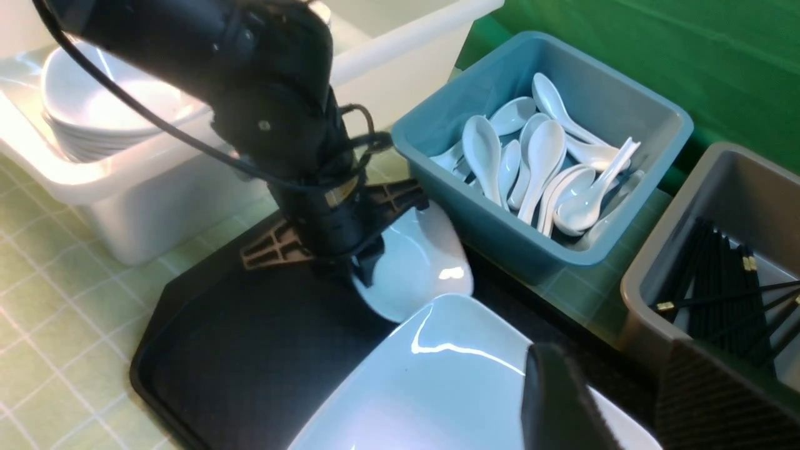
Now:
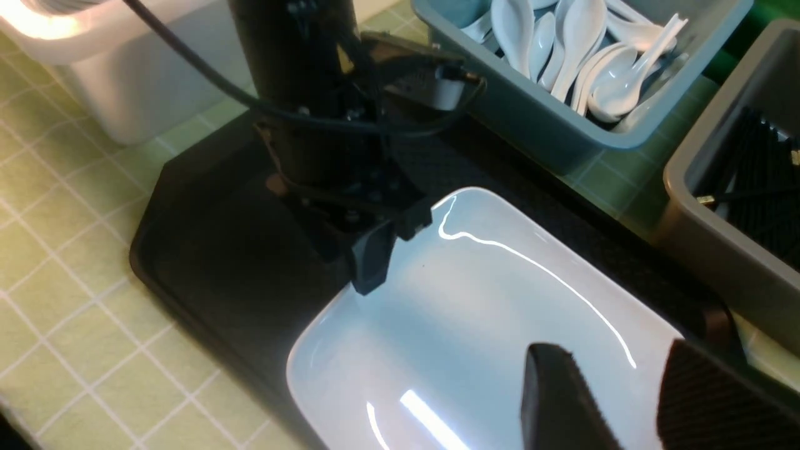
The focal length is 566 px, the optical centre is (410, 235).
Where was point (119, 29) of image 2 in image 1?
[135, 171]
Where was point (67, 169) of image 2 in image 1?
[76, 290]
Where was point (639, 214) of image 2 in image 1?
[606, 321]
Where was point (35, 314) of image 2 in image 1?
[38, 431]
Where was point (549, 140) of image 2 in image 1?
[518, 254]
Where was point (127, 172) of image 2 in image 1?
[131, 292]
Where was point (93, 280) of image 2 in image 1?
[94, 396]
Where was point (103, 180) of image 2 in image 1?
[108, 299]
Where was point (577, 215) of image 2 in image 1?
[549, 323]
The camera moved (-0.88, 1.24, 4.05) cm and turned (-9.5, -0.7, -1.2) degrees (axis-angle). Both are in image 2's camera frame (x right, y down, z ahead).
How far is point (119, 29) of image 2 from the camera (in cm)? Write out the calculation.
In image 1: (135, 171)
Lens distortion: small
Corrected for the turn = (135, 171) rotated by (9.5, 0.7, 1.2) degrees = (137, 68)
Shift in y = 68 − 29 = 39 px
Pixels from centre = 68 − 235 = -167 px
Depth = (focal length × move down − pixels from centre × move ahead) / shift = (566 × 1.24 − (-167) × 4.05) / 39 = (701.84 − (-676.35)) / 39 = 1378.19 / 39 = 35.3 cm
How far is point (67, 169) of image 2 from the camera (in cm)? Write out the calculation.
In image 1: (76, 290)
Lens distortion: small
Corrected for the turn = (76, 290) rotated by (9.5, 0.7, 1.2) degrees = (86, 189)
Shift in y = 189 − 169 = 20 px
Pixels from centre = 189 − 235 = -46 px
Depth = (focal length × move down − pixels from centre × move ahead) / shift = (566 × 1.24 − (-46) × 4.05) / 20 = (701.84 − (-186.3)) / 20 = 888.14 / 20 = 44.4 cm
